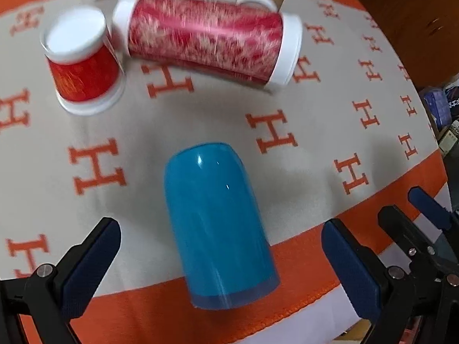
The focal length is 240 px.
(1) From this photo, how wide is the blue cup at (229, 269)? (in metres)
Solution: Approximately 0.056 metres.
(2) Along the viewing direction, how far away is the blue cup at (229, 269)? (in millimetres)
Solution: Approximately 125 millimetres.
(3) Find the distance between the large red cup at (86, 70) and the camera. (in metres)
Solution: Approximately 0.155 metres.
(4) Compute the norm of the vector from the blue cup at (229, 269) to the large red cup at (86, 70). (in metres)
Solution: Approximately 0.170 metres.
